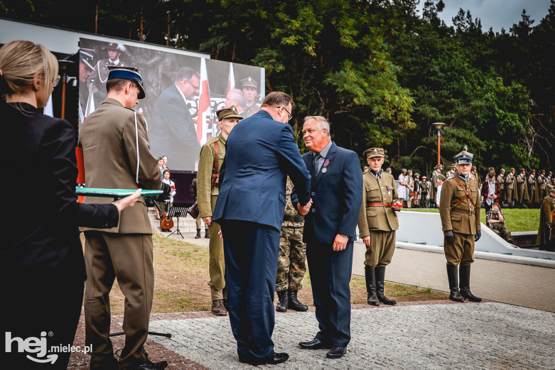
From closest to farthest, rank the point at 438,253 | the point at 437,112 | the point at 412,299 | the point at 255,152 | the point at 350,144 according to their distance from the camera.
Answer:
the point at 255,152 → the point at 412,299 → the point at 438,253 → the point at 350,144 → the point at 437,112

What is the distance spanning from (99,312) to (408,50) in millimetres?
40079

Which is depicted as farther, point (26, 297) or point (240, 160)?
point (240, 160)

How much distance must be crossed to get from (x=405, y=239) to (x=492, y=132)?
30.6m

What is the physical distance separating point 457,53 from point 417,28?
13.1ft

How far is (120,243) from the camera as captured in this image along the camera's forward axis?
3408mm

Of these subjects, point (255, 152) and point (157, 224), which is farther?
point (157, 224)

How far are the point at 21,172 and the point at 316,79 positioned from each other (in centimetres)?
2629

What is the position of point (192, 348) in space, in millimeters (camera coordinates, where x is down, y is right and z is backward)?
(1390, -722, -4133)

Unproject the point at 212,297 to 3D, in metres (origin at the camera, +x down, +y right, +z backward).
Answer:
(1.32, -0.76, -5.70)

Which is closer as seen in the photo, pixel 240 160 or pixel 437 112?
pixel 240 160

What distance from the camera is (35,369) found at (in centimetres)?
198

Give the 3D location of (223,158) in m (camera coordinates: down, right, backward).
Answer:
(-0.32, -0.66, -5.85)

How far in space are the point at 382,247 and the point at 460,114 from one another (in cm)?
3550

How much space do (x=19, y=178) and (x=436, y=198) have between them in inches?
943

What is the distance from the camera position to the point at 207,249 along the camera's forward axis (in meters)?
12.1

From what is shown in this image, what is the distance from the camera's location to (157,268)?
29.8 feet

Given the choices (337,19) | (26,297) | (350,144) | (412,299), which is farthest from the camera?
(350,144)

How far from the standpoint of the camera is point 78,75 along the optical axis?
1536 cm

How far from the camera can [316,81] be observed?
90.3ft

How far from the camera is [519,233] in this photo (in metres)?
16.7

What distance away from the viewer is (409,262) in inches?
441

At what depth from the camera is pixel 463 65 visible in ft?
131
